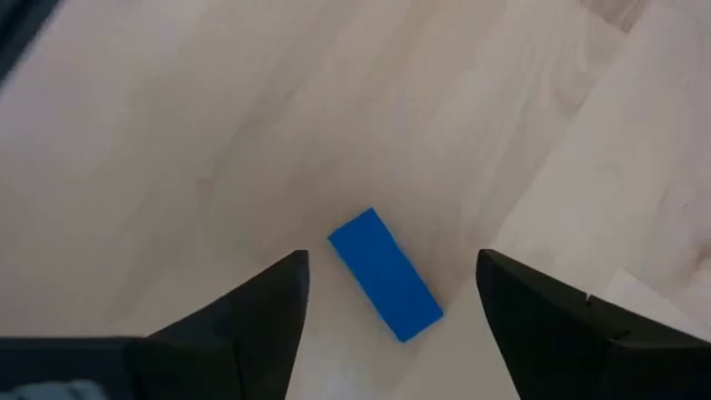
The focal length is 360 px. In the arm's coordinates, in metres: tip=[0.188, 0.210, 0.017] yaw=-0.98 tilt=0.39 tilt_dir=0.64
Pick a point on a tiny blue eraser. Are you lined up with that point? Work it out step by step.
Tiny blue eraser: at (384, 276)
Where the gripper would land: (387, 255)
Gap right in the picture ≈ -0.001 m
Gap up in the picture ≈ -0.007 m
Picture right, in the arm's axes = (cos(yaw), sin(yaw)) = (cos(-0.98), sin(-0.98)) = (0.557, -0.830)
Picture up, in the arm's axes = (-sin(yaw), cos(yaw)) = (0.830, 0.557)
Move = gap right × picture right + gap up × picture up = -0.001 × (0.557, -0.830) + (-0.007) × (0.830, 0.557) = (-0.006, -0.003) m
Target = tip + move = (0.188, 0.210) + (-0.006, -0.003) = (0.182, 0.207) m
Length of the move = √((-0.006)² + (-0.003)²) = 0.007 m
Lined up (within 0.02 m)? 0.007 < 0.02, so yes
